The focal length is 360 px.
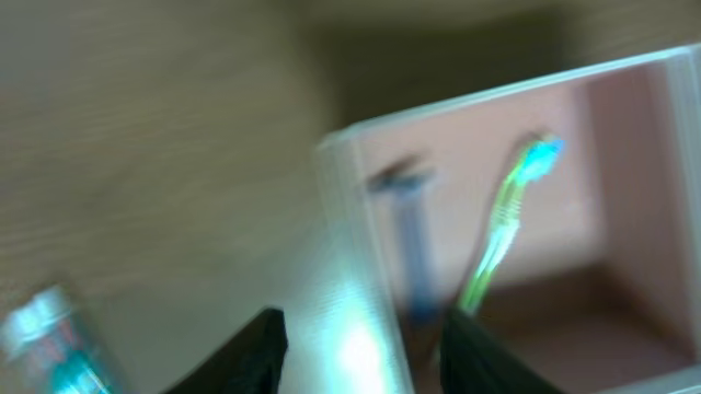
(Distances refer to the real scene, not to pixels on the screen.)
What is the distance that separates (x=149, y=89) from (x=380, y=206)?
0.190 meters

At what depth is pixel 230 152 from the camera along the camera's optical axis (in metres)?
0.265

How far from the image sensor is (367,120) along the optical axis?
0.870ft

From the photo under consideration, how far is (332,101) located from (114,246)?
200 mm

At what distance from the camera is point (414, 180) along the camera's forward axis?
0.271 metres

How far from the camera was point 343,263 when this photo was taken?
279mm

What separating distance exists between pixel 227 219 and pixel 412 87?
0.562ft

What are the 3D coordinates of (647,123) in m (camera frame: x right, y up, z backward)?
(0.194, 0.049, -0.231)

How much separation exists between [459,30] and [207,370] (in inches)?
10.64

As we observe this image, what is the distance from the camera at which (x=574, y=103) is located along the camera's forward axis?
267 millimetres

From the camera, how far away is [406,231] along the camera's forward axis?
276 mm

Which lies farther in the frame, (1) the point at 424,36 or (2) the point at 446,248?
(2) the point at 446,248

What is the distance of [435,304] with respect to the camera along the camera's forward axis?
0.285 meters

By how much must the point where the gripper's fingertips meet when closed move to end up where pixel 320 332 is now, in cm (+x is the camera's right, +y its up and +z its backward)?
(-2.5, -7.4, -19.0)

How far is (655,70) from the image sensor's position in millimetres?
214

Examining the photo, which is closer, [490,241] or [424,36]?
[424,36]

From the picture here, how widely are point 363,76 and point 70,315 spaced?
0.294 m

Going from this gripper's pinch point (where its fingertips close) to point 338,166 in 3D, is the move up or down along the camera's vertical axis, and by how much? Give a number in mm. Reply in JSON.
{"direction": "up", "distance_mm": 57}

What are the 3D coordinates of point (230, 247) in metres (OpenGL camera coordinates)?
(-0.094, -0.039, -0.274)

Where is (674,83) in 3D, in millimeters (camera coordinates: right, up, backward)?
(190, 67, -208)

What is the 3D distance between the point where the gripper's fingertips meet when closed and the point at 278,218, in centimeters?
18.7

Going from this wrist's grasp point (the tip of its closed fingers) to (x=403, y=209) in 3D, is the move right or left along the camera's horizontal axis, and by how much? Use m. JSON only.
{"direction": "right", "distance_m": 0.040}

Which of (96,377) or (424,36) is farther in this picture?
(96,377)

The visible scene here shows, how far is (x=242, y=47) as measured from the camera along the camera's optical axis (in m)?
0.255

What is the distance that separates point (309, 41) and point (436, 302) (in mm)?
222
